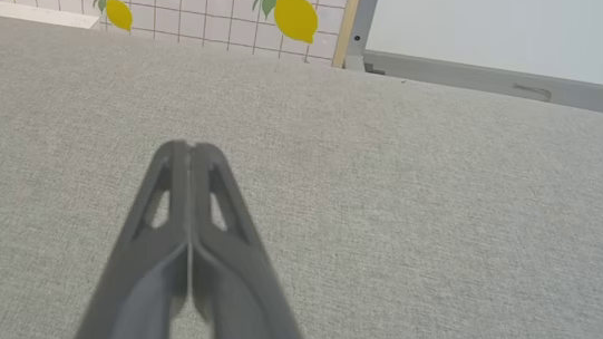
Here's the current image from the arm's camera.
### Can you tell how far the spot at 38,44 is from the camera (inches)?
17.8 in

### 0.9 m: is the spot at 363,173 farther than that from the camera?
No

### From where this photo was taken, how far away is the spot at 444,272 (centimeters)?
33.0 cm

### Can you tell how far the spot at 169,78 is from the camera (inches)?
17.2 in

